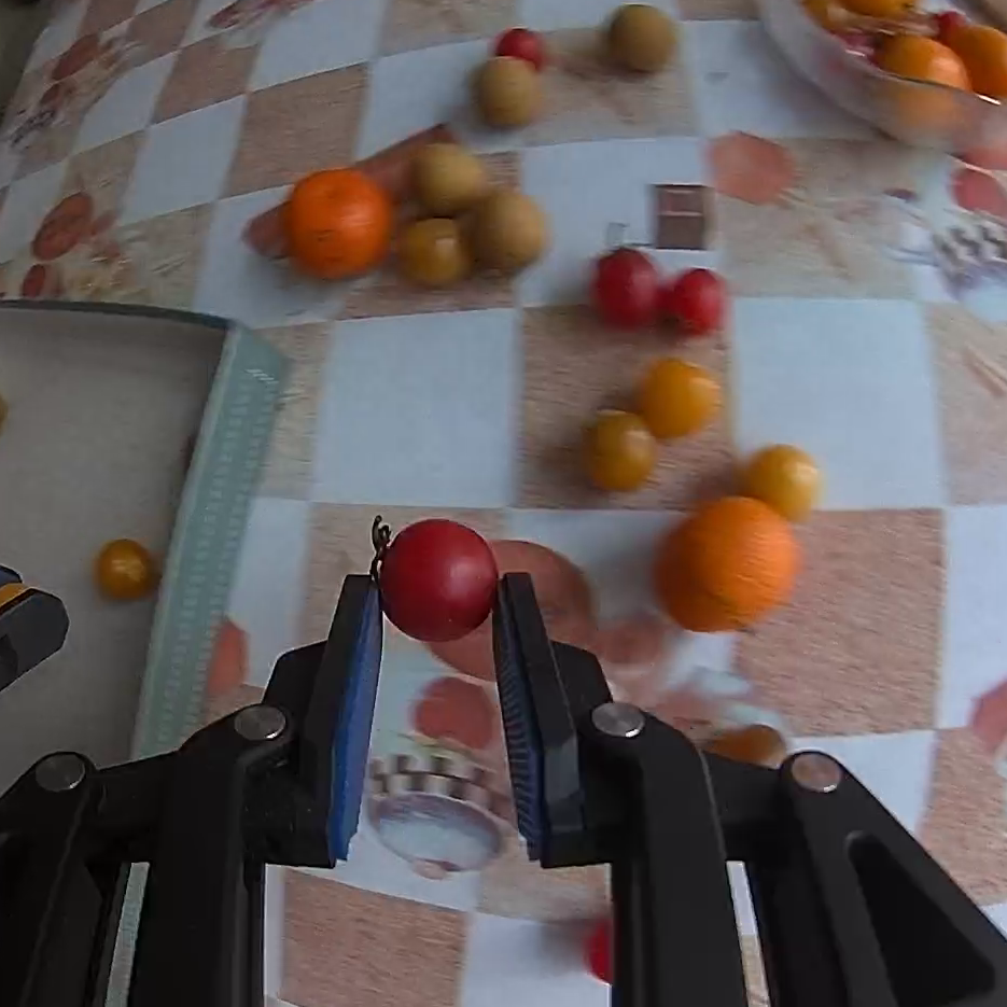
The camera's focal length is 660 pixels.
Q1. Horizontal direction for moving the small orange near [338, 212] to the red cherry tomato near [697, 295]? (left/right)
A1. right

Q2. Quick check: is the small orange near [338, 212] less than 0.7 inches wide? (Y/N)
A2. N

